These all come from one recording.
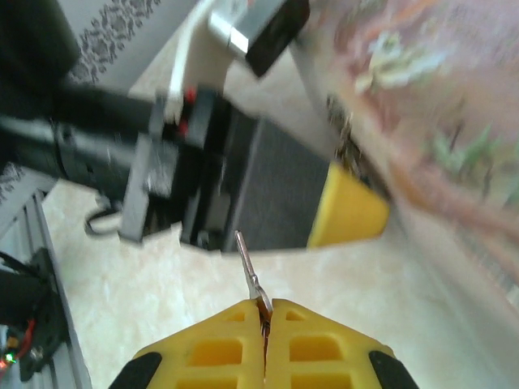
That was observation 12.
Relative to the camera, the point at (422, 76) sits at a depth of 0.116 metres.
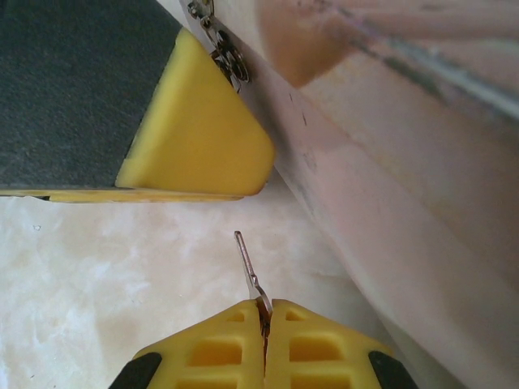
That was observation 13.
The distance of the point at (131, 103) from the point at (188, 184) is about 0.020 metres.
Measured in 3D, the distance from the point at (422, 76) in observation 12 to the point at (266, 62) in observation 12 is 0.075 metres.
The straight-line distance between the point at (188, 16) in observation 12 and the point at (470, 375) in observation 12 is 0.751 metres.
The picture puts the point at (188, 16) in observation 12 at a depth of 0.676 metres.
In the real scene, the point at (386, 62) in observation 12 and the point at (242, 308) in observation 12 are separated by 0.113 metres, point to point.
